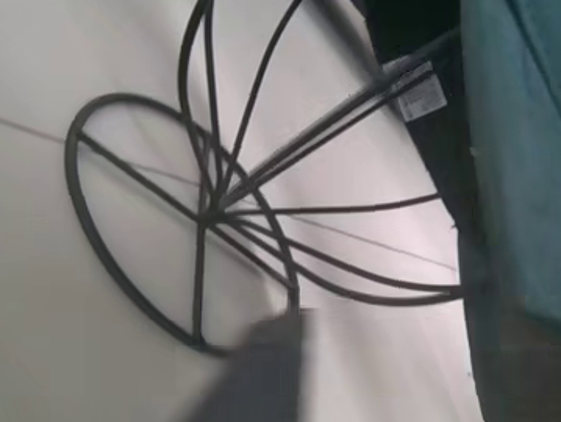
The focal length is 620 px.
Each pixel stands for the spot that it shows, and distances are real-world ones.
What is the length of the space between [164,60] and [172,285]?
14.0cm

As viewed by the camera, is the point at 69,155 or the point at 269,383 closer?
the point at 269,383

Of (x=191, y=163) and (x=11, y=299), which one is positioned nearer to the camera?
(x=11, y=299)

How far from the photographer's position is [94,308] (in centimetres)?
20.4

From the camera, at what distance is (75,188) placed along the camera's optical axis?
8.83 inches

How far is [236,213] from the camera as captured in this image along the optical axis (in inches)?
11.84

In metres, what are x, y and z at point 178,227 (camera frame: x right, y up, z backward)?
(-0.042, -0.007, -0.265)

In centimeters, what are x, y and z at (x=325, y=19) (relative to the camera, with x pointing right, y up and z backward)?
(4.8, 19.7, -66.0)

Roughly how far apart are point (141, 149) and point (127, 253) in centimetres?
5.8

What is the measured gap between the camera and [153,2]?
358 millimetres

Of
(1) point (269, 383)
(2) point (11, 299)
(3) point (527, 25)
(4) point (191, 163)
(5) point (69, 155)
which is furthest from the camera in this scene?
(4) point (191, 163)

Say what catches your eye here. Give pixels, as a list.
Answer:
- hat stand (255, 194)

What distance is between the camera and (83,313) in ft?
0.651

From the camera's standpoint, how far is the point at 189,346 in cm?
22.8

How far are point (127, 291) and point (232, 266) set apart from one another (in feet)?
0.233

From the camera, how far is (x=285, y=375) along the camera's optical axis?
0.250 ft

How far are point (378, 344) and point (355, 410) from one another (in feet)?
0.215

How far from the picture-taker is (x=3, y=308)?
0.178 metres
